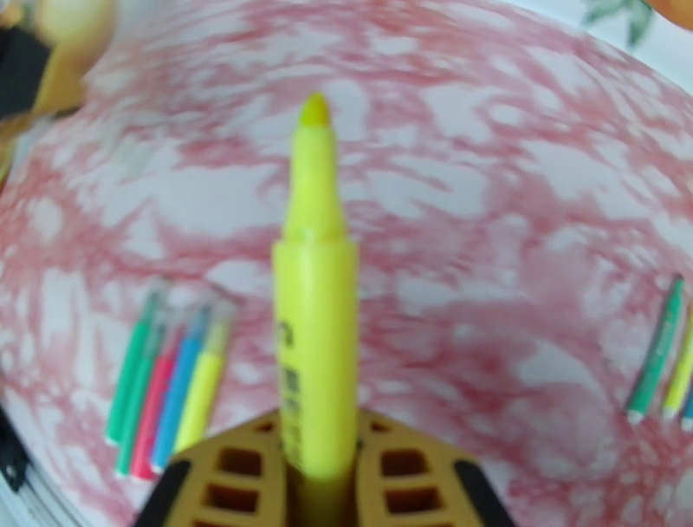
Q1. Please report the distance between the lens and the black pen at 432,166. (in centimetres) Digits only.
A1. Not in frame.

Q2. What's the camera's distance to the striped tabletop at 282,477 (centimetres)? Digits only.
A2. Striped tabletop not found.

